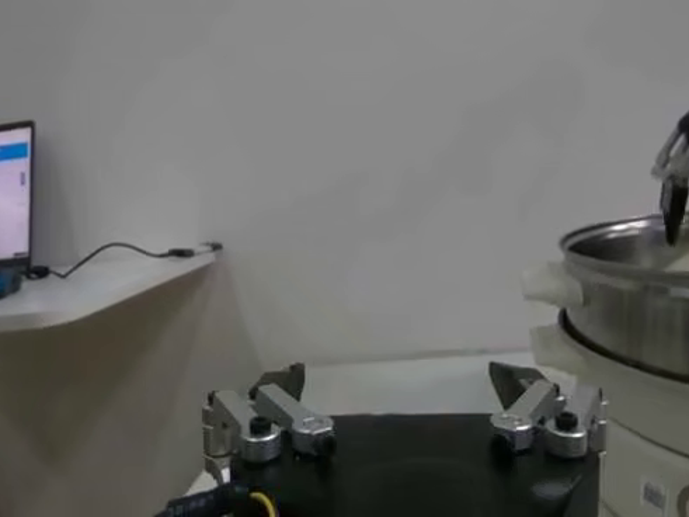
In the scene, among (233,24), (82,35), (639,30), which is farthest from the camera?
(82,35)

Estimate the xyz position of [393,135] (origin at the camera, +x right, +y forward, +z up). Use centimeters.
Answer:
(7.5, 69.2, 18.4)

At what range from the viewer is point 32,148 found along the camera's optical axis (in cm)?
79.1

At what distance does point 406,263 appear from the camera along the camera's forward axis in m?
0.724

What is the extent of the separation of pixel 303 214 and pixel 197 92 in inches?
9.93

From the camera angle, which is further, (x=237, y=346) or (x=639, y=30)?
(x=237, y=346)

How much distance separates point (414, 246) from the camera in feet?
2.351

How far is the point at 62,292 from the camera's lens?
0.555 metres

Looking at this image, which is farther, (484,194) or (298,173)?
(298,173)

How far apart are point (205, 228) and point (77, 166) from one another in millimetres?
244

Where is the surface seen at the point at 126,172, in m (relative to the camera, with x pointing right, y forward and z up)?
(-0.358, 0.784, 0.142)

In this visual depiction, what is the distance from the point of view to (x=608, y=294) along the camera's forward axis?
1.044 feet

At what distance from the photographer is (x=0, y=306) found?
0.510 meters

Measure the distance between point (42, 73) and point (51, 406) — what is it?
1.926 feet

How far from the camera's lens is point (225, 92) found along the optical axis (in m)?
0.729

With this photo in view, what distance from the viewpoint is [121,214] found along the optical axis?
2.623 feet

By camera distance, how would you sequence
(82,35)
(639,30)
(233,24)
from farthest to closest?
(82,35)
(233,24)
(639,30)

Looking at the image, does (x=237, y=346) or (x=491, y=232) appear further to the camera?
(x=237, y=346)

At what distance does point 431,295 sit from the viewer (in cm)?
72.6

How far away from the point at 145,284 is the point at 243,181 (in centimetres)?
23.6

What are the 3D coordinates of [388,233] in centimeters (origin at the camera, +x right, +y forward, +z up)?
(6.9, 72.0, 3.8)

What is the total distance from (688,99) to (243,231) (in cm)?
68.3
